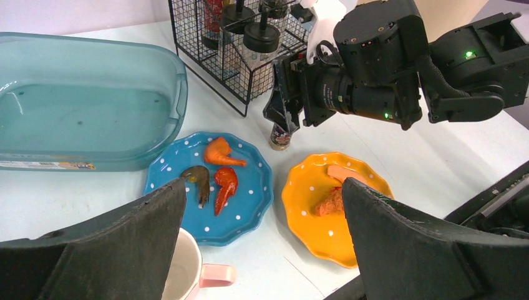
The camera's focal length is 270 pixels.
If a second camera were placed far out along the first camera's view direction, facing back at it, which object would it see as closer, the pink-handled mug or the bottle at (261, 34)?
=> the bottle
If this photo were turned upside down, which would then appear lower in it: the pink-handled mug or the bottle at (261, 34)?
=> the bottle
